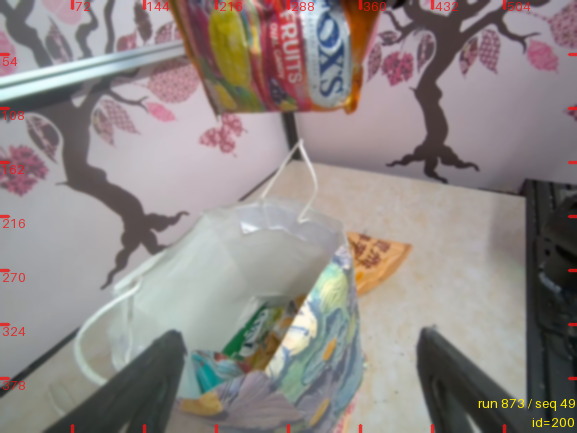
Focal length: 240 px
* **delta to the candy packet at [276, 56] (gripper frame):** 1 cm to the left; 10 cm up; 14 cm forward
